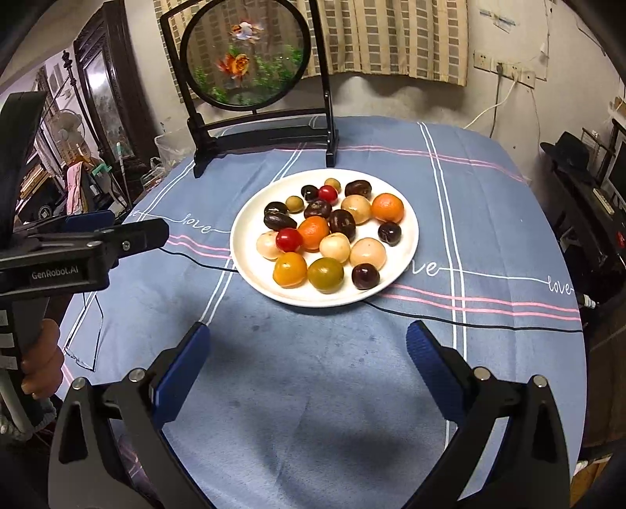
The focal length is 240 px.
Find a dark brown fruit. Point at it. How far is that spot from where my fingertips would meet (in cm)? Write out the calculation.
Where the fingertips would meet: pixel (312, 322), depth ≈ 12.9 cm
Dark brown fruit: pixel (340, 221), depth ≈ 30.7 cm
Ahead = object depth - fingertip depth = 30.7 - 12.9 = 17.8 cm
Right of the fingertips ≈ 3.7 cm
Down from the fingertips ≈ -8.0 cm
Distance = √(ahead² + right² + down²) = √(17.8² + 3.7² + (-8.0)²) = 19.9 cm
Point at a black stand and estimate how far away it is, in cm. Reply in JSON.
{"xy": [209, 147], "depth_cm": 55.9}
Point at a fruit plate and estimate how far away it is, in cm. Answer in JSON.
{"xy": [255, 269], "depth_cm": 30.4}
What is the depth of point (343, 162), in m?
0.470
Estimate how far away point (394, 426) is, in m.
0.174
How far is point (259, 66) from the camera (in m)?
0.381
